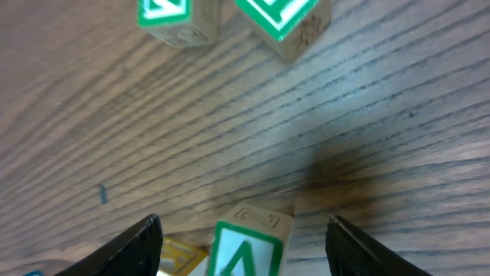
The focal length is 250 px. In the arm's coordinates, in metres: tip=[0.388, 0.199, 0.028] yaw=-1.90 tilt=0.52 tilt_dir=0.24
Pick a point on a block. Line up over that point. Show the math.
Block: at (253, 232)
Going straight down, the gripper lands at: (250, 219)
Offset right in the picture ≈ 0.002 m
Offset up in the picture ≈ -0.003 m
Picture right, in the arm's axes = (cos(yaw), sin(yaw)) = (cos(-1.90), sin(-1.90)) = (-0.323, -0.946)
Picture up, in the arm's axes = (-sin(yaw), cos(yaw)) = (0.946, -0.323)
Move = offset right · picture right + offset up · picture up = 0.002 · (-0.323, -0.946) + (-0.003) · (0.946, -0.323) = (-0.003, -0.001) m
New position = tip + move = (0.388, 0.199) + (-0.003, -0.001) = (0.385, 0.198) m
Length of the move = √((-0.003)² + (-0.001)²) = 0.003 m
Already lined up (within 0.02 m)? 0.003 < 0.02, so yes
